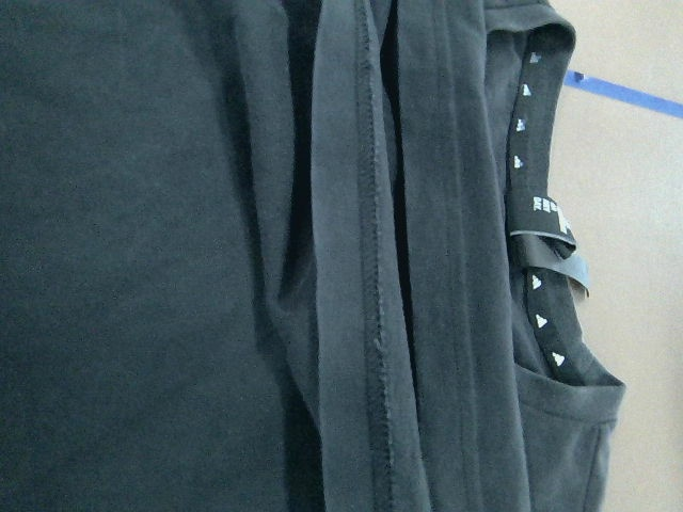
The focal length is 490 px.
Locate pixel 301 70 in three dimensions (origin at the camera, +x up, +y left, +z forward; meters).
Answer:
(0.071, 0.016, 0.191)

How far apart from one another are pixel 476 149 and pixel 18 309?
0.579 feet

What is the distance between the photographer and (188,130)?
0.558ft

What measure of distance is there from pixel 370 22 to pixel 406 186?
6.8 centimetres

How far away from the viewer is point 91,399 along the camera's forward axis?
149 mm

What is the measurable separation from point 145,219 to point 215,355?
1.99 inches

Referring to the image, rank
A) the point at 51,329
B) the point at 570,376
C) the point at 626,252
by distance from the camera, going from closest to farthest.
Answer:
the point at 51,329
the point at 570,376
the point at 626,252

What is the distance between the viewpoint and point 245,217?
0.175 metres

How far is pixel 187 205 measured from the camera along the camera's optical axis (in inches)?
6.56

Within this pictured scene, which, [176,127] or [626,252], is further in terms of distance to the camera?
[626,252]

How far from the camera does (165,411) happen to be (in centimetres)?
15.8

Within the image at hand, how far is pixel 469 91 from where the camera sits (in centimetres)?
21.3

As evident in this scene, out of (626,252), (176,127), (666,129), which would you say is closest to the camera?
(176,127)

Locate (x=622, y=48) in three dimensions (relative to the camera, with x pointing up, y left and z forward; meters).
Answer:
(0.126, -0.170, 0.300)

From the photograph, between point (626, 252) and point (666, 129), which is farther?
point (666, 129)

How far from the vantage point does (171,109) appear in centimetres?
17.0

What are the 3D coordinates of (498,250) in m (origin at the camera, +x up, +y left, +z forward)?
(0.002, -0.065, 0.205)

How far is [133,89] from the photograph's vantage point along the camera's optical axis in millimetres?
167

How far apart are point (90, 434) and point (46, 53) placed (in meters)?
0.120

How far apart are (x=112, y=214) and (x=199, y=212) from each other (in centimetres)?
2.7

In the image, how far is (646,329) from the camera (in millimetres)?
271
